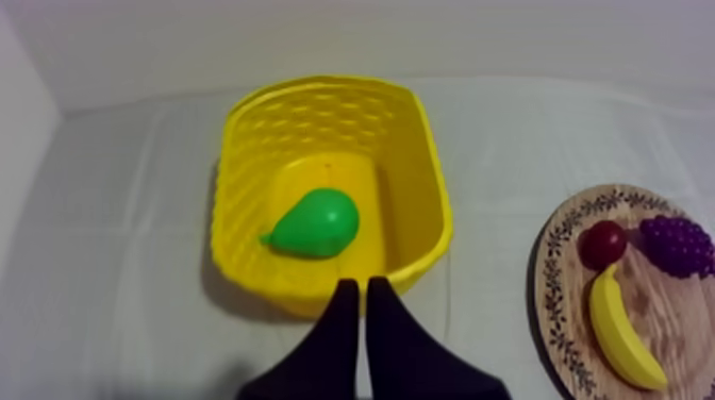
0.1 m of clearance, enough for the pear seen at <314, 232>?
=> yes
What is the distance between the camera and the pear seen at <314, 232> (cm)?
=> about 39.5 cm
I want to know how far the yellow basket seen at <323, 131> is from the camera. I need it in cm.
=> about 47.1 cm
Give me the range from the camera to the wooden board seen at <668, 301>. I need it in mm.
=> about 386 mm
